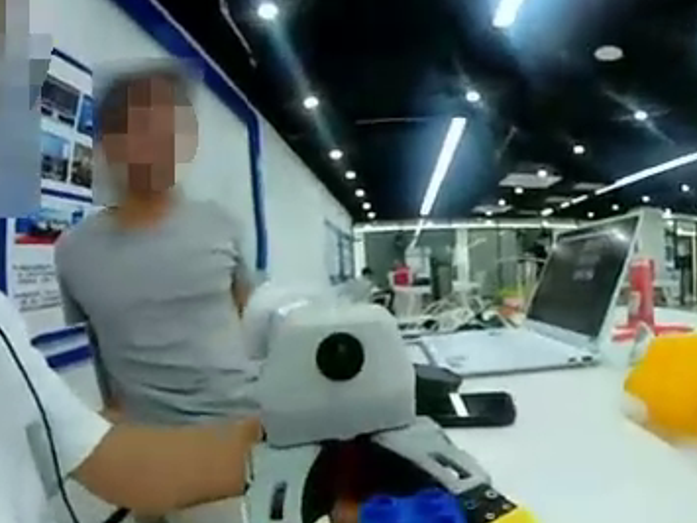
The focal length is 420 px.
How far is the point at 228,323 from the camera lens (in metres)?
0.851

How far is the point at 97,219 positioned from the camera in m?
0.703

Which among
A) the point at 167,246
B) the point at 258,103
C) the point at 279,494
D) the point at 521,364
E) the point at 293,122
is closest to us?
the point at 279,494

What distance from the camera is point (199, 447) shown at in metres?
0.322

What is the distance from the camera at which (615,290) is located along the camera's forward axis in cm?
53.8

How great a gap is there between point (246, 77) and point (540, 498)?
3.551 m

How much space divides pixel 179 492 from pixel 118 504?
8.9cm

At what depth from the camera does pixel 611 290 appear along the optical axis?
54.5 centimetres

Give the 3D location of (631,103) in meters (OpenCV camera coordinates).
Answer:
(2.597, -1.720, 3.183)

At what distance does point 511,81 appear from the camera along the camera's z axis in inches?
132.67

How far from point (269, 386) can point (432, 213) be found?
19.552 feet

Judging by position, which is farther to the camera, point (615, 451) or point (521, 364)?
point (521, 364)

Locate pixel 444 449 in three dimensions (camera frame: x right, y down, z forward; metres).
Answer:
(0.041, 0.084, 0.168)

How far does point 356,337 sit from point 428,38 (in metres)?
3.309

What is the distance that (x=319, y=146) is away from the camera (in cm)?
506.1

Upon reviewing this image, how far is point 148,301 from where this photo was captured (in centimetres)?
72.2

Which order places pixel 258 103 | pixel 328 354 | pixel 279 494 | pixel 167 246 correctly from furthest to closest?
1. pixel 258 103
2. pixel 167 246
3. pixel 328 354
4. pixel 279 494

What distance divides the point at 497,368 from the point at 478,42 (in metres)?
3.079

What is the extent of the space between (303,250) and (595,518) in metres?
4.887

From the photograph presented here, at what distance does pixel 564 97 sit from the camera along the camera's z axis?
3.424 m

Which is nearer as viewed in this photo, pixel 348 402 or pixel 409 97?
pixel 348 402

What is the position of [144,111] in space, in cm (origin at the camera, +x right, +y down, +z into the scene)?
(-36.3, -27.0, 62.7)

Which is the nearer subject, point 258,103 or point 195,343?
point 195,343
